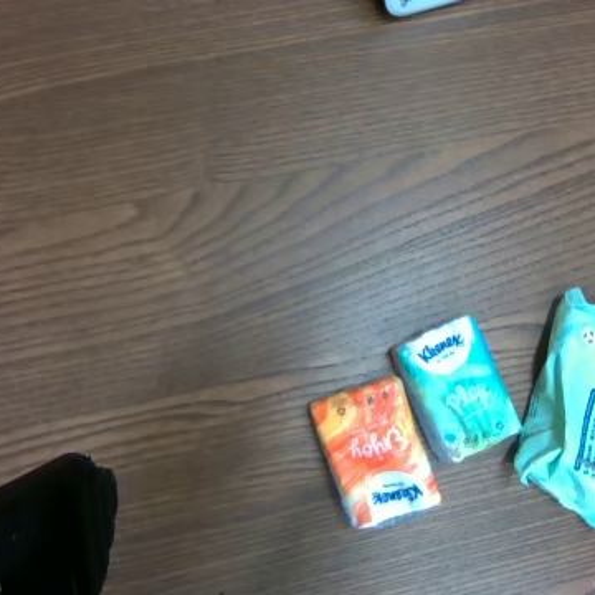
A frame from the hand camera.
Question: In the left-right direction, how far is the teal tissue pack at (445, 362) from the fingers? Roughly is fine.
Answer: Right: 47mm.

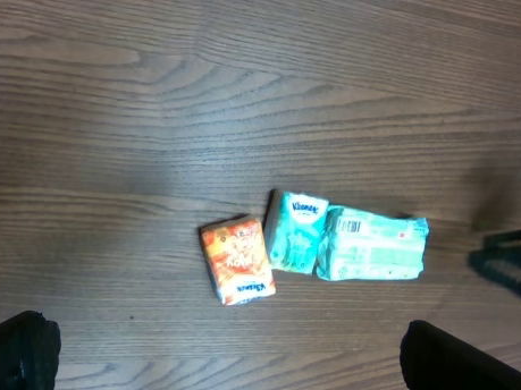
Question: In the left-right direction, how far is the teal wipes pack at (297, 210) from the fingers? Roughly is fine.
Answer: Right: 64mm.

